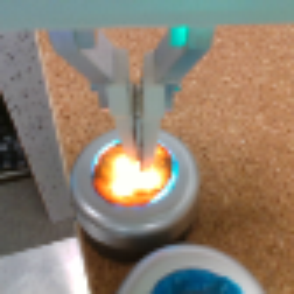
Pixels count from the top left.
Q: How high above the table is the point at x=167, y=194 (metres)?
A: 0.04 metres
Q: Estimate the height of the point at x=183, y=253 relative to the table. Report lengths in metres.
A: 0.04 metres
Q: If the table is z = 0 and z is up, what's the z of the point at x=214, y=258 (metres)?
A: 0.04 metres
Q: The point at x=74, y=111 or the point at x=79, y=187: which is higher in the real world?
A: the point at x=79, y=187
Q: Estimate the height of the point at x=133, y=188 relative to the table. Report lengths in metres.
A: 0.04 metres
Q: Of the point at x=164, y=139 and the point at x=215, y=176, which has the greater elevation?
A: the point at x=164, y=139
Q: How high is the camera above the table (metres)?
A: 0.19 metres
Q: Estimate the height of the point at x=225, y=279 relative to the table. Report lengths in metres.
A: 0.04 metres
